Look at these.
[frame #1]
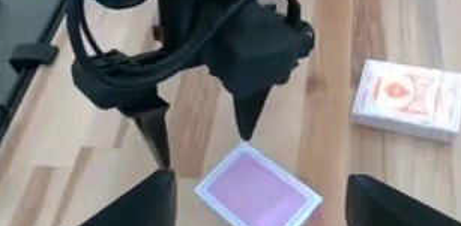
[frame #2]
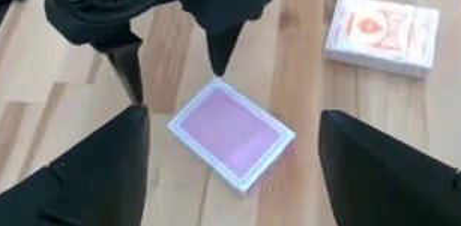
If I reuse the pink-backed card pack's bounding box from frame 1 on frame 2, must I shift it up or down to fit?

Up.

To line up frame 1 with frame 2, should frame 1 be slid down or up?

Up.

